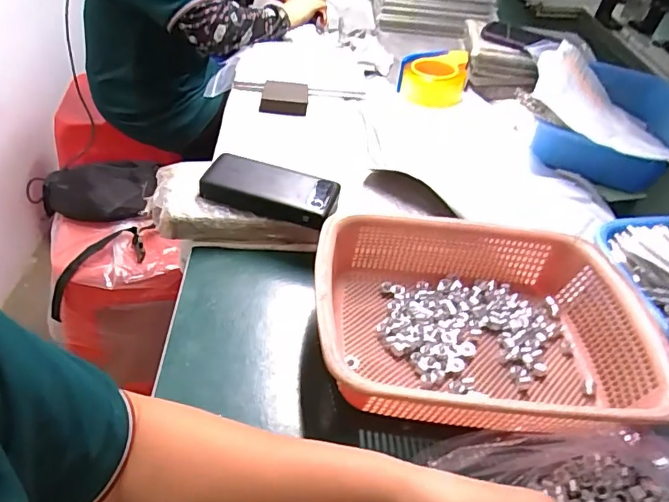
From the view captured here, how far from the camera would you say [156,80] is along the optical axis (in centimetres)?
101.9

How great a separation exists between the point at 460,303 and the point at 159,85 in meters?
0.82

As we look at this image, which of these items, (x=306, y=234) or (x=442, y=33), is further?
(x=442, y=33)

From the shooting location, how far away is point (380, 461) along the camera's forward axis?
0.32m

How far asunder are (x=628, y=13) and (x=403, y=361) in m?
1.16

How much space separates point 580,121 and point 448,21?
20.43 inches

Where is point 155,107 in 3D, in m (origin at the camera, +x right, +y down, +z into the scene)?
(-0.409, -0.326, 1.074)

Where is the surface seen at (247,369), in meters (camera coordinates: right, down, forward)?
(-0.083, 0.112, 0.458)

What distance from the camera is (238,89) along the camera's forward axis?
0.82 meters

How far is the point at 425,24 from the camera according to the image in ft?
3.67

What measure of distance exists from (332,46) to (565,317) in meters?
0.70

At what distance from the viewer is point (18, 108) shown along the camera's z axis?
114.2 cm

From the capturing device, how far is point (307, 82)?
850mm

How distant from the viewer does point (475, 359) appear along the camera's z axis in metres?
0.50

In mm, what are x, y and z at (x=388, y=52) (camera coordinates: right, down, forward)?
(102, -395, 1003)

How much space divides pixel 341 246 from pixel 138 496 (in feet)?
1.02

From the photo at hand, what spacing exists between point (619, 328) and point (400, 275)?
0.21 metres

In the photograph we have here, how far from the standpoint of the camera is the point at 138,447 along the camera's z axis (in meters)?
0.32

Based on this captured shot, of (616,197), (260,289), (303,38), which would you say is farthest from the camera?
(303,38)

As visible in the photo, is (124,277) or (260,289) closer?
(260,289)

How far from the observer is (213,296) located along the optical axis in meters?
0.51

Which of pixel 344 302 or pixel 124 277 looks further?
pixel 124 277

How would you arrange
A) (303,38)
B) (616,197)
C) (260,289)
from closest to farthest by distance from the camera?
1. (260,289)
2. (616,197)
3. (303,38)
